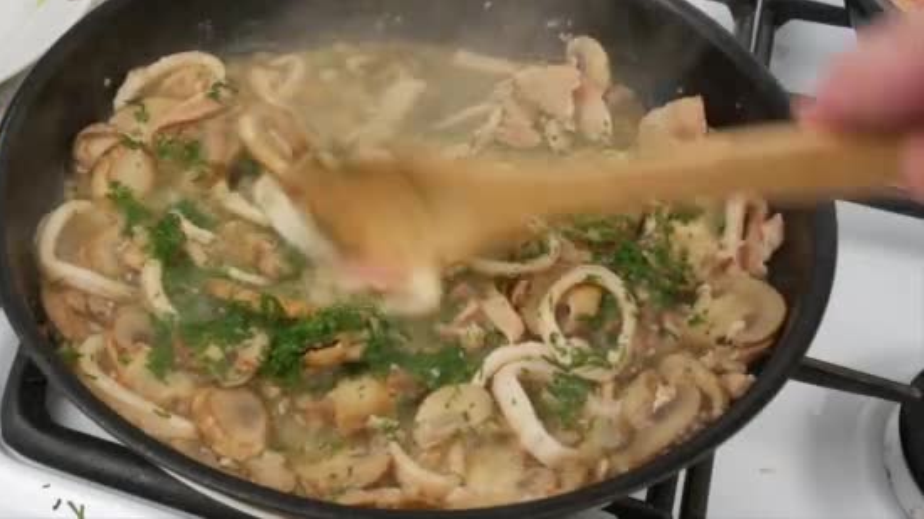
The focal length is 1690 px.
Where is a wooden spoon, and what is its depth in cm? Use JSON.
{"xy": [551, 188], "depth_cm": 50.8}
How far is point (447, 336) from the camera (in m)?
0.62
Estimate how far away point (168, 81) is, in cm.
70.8
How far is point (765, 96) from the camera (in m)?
0.64
